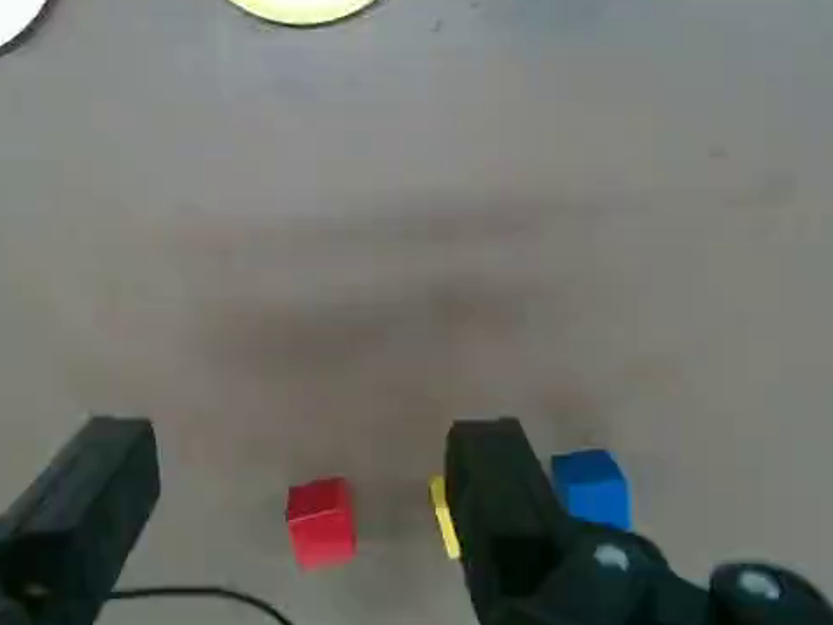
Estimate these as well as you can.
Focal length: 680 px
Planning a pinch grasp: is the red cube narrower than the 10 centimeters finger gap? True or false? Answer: true
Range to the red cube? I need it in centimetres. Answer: 55.3
